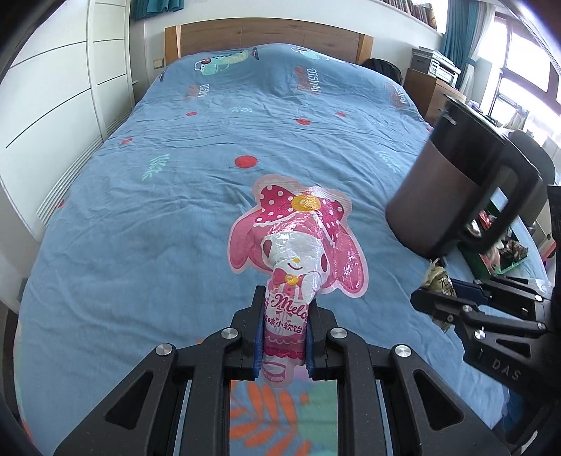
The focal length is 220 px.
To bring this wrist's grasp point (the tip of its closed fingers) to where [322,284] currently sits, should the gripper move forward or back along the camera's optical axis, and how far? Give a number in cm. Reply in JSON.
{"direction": "back", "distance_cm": 2.6}

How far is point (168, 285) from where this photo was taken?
0.229m

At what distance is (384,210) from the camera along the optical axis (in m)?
0.354

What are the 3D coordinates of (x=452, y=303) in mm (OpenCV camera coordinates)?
(115, 46, 106)

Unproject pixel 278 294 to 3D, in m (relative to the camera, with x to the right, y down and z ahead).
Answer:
(-0.001, 0.026, 0.093)

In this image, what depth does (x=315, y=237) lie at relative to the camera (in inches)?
4.35

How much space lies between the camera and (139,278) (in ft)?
0.755

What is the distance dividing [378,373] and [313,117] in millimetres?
700

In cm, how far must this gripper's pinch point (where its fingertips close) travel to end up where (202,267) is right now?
15.2

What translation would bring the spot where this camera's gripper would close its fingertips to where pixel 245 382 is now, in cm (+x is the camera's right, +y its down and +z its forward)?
(-3.5, 10.8, 4.2)

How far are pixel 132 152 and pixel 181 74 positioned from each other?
2.592 ft

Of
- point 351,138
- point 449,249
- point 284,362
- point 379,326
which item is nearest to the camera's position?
point 284,362

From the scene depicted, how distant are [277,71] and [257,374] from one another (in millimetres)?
1130

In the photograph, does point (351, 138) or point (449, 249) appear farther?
point (351, 138)

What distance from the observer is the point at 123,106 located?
3.161 ft

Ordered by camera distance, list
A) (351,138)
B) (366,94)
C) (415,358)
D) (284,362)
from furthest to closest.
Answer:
(366,94) > (351,138) > (284,362) > (415,358)

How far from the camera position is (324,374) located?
6.7 cm

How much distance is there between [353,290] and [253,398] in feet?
0.490

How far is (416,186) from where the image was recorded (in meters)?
0.271

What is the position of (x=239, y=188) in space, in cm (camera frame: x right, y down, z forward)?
(-6.9, -7.9, 34.3)

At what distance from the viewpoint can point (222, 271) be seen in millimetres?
248

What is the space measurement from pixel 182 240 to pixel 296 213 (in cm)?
20.5

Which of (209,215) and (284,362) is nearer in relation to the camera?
(284,362)

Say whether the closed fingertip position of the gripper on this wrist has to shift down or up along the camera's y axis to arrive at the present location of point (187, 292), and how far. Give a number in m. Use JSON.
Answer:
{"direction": "down", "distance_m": 0.029}

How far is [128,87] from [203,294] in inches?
66.29

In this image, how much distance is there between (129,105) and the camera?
3.413ft
